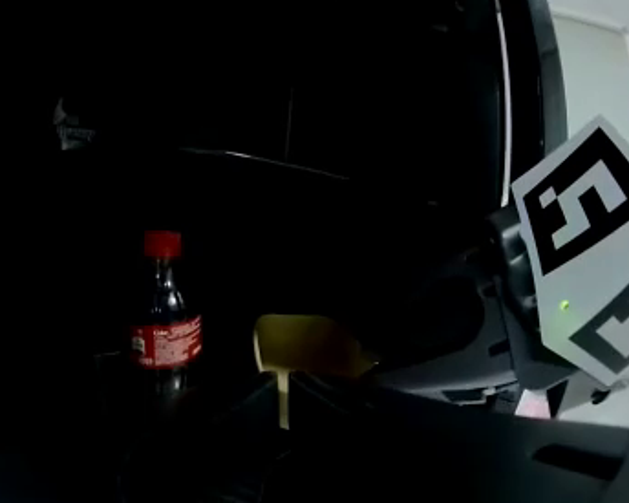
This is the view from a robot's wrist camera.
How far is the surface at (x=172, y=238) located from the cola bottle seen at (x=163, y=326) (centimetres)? Just about 6.0 cm.
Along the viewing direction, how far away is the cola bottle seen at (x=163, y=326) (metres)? It's 0.162 m away.
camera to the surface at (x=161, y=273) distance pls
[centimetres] The depth is 17.1 cm.
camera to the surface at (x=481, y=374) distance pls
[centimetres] The camera is 12.8 cm from the surface at (x=481, y=374).
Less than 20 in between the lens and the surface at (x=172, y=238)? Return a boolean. true
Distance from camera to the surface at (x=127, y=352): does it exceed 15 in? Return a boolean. false
